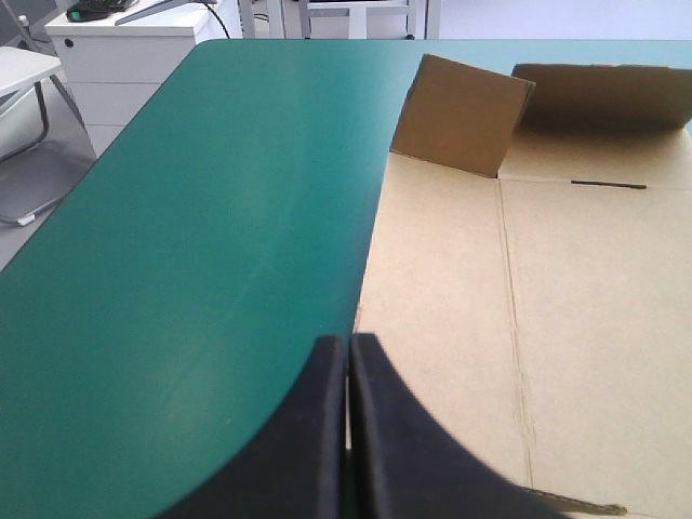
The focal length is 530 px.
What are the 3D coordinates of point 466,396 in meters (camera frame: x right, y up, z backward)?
(0.070, -0.091, -0.300)

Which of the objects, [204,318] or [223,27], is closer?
[204,318]

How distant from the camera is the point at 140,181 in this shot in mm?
489

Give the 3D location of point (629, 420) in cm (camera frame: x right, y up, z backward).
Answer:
(15.6, -10.2, -29.3)

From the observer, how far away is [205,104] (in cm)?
60.2

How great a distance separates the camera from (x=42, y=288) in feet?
1.27

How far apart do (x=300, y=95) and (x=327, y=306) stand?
325mm

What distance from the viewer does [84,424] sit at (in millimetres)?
304

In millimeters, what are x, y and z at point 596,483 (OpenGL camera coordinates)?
(126, -124, -266)

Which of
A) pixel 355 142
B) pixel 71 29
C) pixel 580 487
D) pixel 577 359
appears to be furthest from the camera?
pixel 71 29

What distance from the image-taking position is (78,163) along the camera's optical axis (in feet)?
6.46

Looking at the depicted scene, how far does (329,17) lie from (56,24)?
1.22 m

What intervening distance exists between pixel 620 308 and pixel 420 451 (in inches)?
12.88

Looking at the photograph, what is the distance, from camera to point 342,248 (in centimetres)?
41.0

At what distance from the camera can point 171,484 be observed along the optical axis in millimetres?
277

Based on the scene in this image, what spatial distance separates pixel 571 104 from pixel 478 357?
27.6cm

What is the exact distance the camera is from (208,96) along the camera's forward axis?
0.62 meters

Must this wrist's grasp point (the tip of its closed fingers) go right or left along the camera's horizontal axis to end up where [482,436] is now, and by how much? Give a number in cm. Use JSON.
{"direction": "right", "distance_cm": 7.3}

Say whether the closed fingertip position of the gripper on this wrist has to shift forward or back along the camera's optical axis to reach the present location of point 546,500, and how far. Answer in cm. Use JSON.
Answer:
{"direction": "forward", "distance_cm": 14.1}

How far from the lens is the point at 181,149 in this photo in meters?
0.53

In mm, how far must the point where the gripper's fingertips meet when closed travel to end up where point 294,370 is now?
215

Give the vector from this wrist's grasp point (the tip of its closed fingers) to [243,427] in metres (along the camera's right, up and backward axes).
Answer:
(-0.056, -0.077, -0.179)

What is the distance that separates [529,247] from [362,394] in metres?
0.33

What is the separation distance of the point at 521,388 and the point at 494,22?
1.98 m

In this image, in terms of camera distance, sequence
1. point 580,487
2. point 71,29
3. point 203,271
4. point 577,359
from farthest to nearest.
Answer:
point 71,29
point 203,271
point 577,359
point 580,487

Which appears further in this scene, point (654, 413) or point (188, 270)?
point (188, 270)
